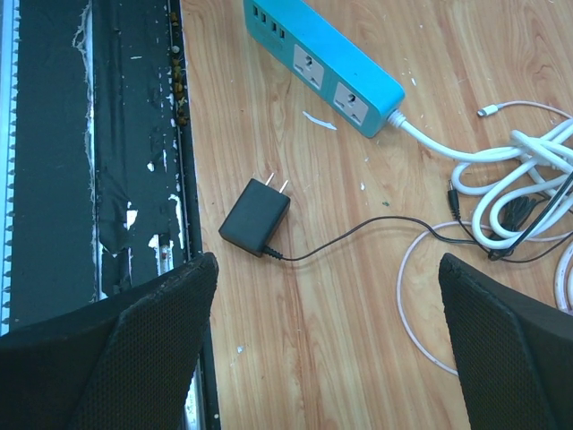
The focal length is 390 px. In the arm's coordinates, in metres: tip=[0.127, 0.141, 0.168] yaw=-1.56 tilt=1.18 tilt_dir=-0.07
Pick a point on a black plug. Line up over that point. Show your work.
Black plug: at (257, 214)
Where the gripper would land: (293, 299)
Error right in the image ≈ -0.031 m
Error up in the image ≈ 0.058 m
Image right, in the arm's axes = (cos(yaw), sin(yaw)) = (cos(-1.56), sin(-1.56)) = (0.011, -1.000)
Image up, in the arm's axes = (-sin(yaw), cos(yaw)) = (1.000, 0.011)
Move = error right × image right + error up × image up = -0.031 × (0.011, -1.000) + 0.058 × (1.000, 0.011) = (0.058, 0.032) m
Goal = tip + move = (0.127, 0.141) + (0.058, 0.032) = (0.185, 0.173) m
Distance to move = √(0.058² + 0.032²) = 0.066 m
Lined up to begin with (within 0.02 m)? 0.066 ≥ 0.02, so no
